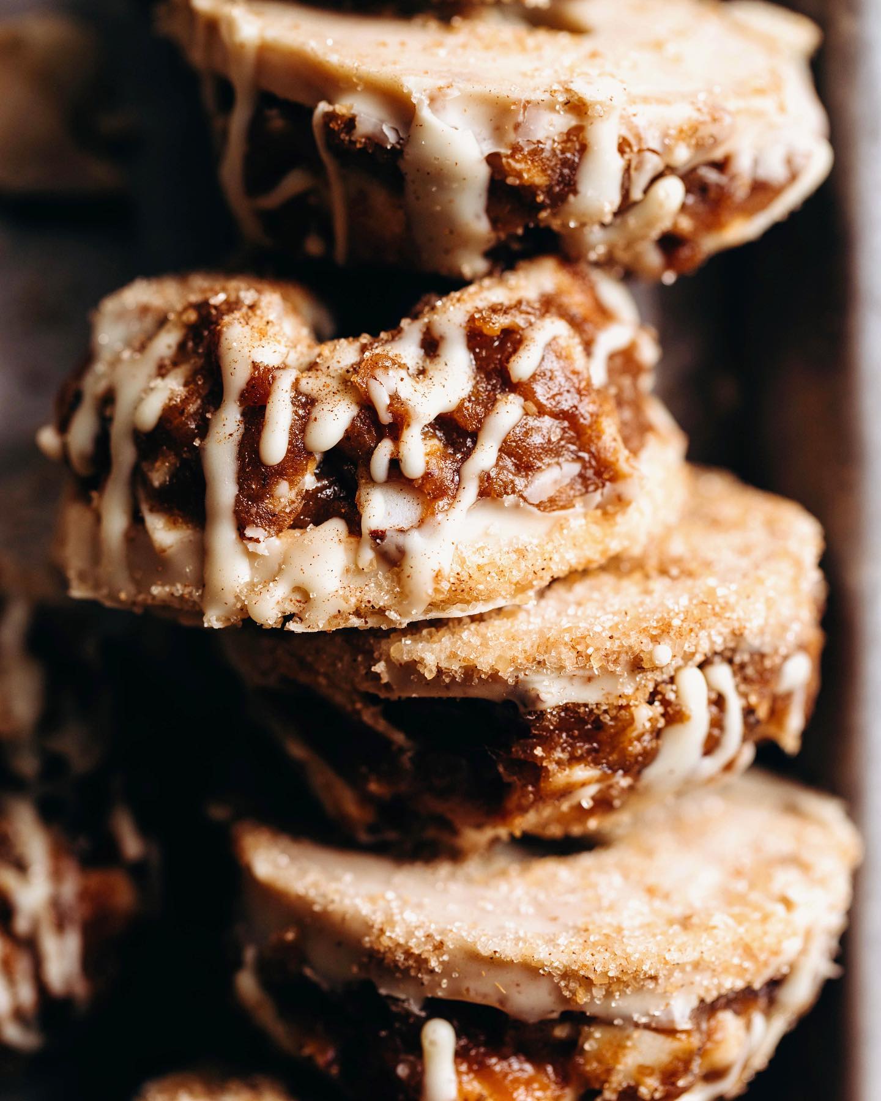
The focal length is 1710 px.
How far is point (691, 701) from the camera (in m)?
0.215
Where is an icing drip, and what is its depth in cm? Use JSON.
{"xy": [226, 473], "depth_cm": 20.2}
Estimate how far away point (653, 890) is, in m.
0.226
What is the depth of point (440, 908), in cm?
22.1
